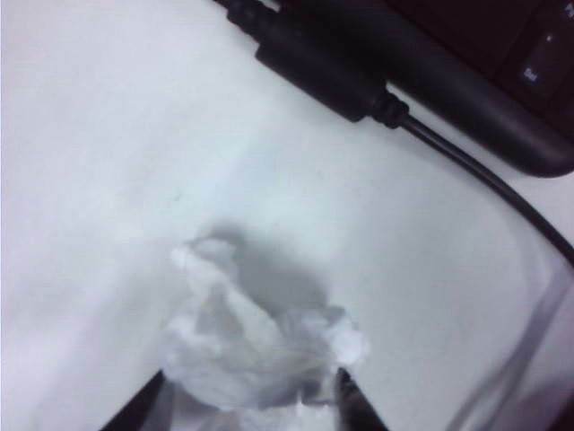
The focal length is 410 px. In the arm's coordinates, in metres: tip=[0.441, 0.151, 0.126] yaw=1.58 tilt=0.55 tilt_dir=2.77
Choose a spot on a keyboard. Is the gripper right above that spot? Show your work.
Keyboard: at (489, 63)
Going straight down, the gripper lands at: (246, 346)
Gap right in the picture ≈ 0.064 m
Gap up in the picture ≈ 0.079 m
Picture right, in the arm's axes = (cos(yaw), sin(yaw)) = (cos(1.58), sin(1.58)) = (-0.009, 1.000)
Picture up, in the arm's axes = (-sin(yaw), cos(yaw)) = (-1.000, -0.009)
Move = gap right × picture right + gap up × picture up = 0.064 × (-0.009, 1.000) + 0.079 × (-1.000, -0.009) = (-0.080, 0.063) m
New position = tip + move = (0.441, 0.151) + (-0.080, 0.063) = (0.361, 0.214) m
Length of the move = √((-0.080)² + 0.063²) = 0.102 m
Lined up (within 0.02 m)? 0.102 ≥ 0.02, so no
